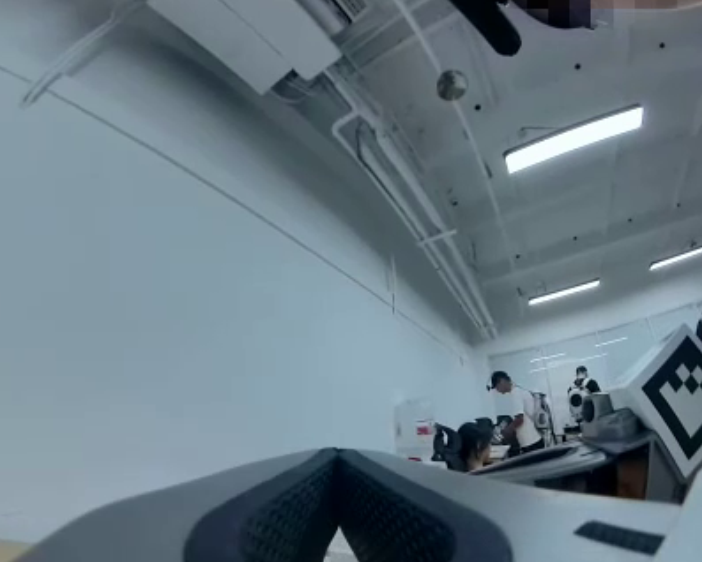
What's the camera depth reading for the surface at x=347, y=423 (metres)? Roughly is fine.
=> 1.4 meters
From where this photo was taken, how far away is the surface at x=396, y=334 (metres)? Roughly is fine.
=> 2.4 meters
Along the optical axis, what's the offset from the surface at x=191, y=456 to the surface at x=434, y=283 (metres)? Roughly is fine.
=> 3.5 meters
